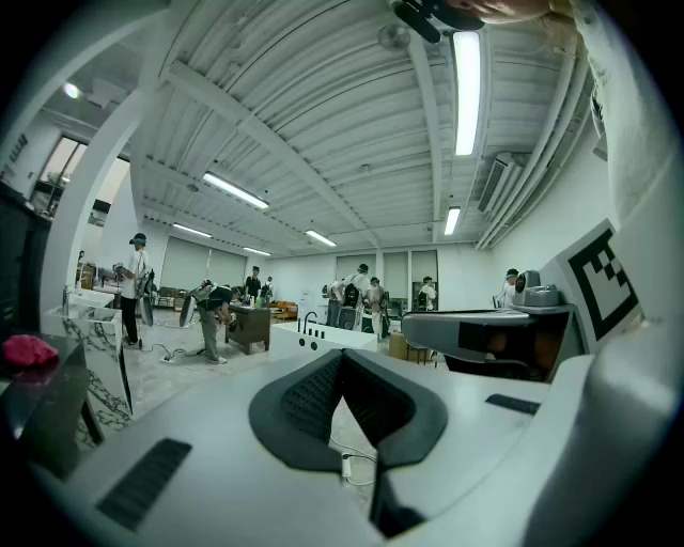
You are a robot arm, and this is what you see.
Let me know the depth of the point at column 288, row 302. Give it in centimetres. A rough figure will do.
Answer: 610 centimetres
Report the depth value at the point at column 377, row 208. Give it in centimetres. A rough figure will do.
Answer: 333 centimetres
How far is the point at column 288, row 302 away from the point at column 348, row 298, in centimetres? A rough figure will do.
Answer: 403 centimetres
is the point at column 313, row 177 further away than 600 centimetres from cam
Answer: no
